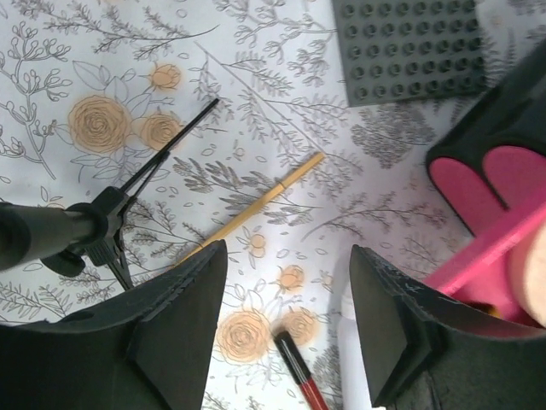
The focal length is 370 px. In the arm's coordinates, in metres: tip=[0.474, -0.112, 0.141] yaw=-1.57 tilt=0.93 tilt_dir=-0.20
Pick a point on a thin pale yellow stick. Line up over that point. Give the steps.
Thin pale yellow stick: pixel (309, 166)
Where the gripper would land: (244, 238)
Offset right in the picture: about 0.048 m
Offset up in the picture: about 0.054 m
Picture right, in the arm's axes = (cos(yaw), sin(yaw)) = (cos(-1.57), sin(-1.57)) = (0.001, -1.000)
Picture up, in the arm's axes = (-sin(yaw), cos(yaw)) = (1.000, 0.001)
Move = offset right * picture right + offset up * picture up = 0.048 * (0.001, -1.000) + 0.054 * (1.000, 0.001) = (0.054, -0.048) m
New position = tip + move = (0.474, -0.112) + (0.054, -0.048) = (0.528, -0.160) m
Length of the move = sqrt(0.054^2 + (-0.048)^2) = 0.072 m
Lined up already (within 0.02 m)? 0.072 >= 0.02, so no
